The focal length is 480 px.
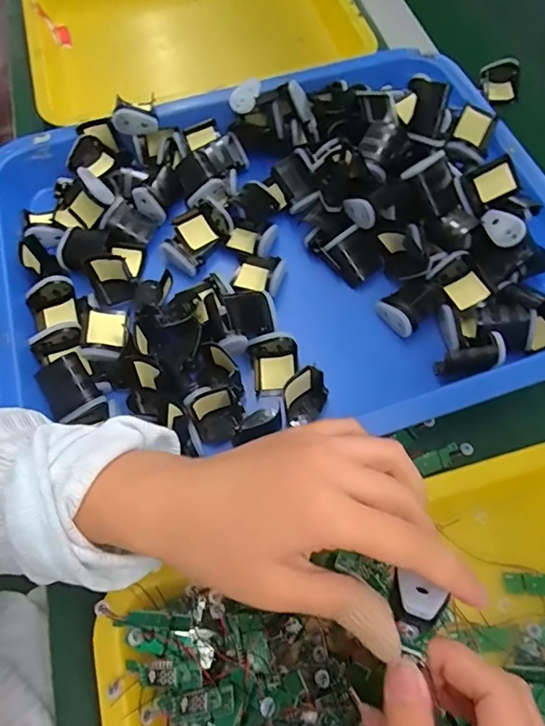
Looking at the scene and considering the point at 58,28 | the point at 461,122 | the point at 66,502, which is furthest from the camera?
the point at 58,28

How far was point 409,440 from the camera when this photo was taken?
0.33 m

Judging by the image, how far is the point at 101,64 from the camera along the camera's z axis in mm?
544

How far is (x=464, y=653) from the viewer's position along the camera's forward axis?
17.9cm

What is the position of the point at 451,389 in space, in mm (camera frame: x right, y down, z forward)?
(116, 17, 308)

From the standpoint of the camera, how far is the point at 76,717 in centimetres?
27.3

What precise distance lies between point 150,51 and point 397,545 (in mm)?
609

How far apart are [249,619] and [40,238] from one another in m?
0.33

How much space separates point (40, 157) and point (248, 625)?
40.4 centimetres

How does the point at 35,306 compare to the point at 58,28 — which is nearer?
the point at 35,306

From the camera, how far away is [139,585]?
271 millimetres

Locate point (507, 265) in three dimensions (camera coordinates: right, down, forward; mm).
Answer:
(176, -73, 356)

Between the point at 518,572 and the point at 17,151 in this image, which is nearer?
the point at 518,572

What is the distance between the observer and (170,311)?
370 mm

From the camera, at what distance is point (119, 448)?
0.23m

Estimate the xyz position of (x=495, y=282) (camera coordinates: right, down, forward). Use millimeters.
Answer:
(169, -61, 361)

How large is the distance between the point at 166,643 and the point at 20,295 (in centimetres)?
26.2

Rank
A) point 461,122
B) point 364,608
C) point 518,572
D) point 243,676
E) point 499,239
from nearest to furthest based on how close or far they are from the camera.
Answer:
point 364,608, point 243,676, point 518,572, point 499,239, point 461,122

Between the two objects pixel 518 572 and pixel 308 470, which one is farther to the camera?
pixel 518 572

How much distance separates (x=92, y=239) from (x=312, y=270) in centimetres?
18.1

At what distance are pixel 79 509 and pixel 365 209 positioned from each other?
0.28 meters

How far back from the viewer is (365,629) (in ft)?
0.60

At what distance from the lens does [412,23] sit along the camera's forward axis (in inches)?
23.14
